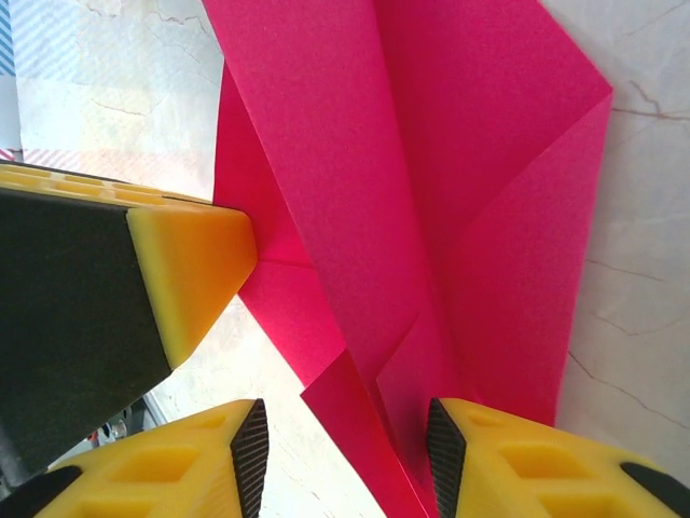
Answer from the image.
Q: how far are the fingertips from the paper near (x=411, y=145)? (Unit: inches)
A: 2.6 in.
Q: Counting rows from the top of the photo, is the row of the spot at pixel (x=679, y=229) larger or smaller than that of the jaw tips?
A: Smaller.
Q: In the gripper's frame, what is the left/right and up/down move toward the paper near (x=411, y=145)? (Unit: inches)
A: 0.6 in right and 2.1 in up.
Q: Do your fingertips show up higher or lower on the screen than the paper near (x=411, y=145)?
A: Lower.
